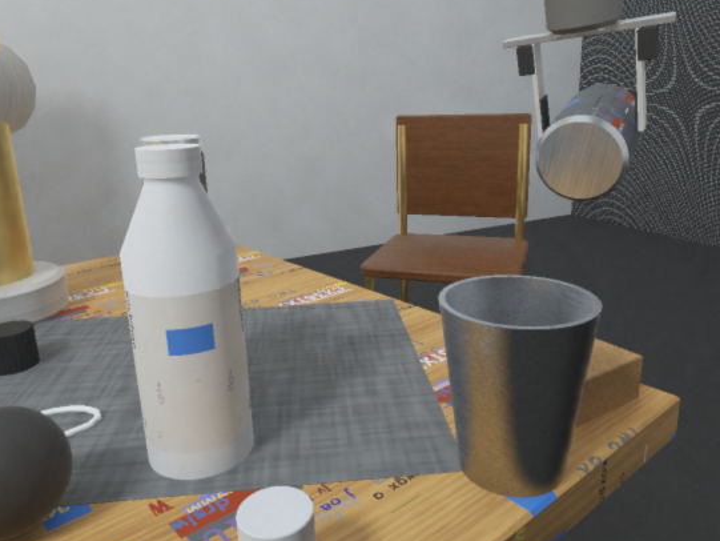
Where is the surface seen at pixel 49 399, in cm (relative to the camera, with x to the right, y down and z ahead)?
(-20.1, 8.3, 39.1)

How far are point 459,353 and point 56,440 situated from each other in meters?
0.184

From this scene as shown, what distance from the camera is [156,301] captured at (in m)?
0.279

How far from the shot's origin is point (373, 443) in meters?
0.332

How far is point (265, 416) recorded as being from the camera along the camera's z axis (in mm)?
362

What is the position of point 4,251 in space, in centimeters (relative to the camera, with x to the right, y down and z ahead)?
(-30.2, -1.7, 50.9)

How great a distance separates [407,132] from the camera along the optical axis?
191.7cm

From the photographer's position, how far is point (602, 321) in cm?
242.8

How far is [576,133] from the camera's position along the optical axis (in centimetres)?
47.9

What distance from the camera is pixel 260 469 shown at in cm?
31.2

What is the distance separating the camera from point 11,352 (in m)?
0.423

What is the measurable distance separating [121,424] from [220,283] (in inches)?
5.25

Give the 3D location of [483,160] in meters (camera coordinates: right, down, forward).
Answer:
(0.388, -0.345, 1.866)

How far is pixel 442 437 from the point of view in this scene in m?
0.335
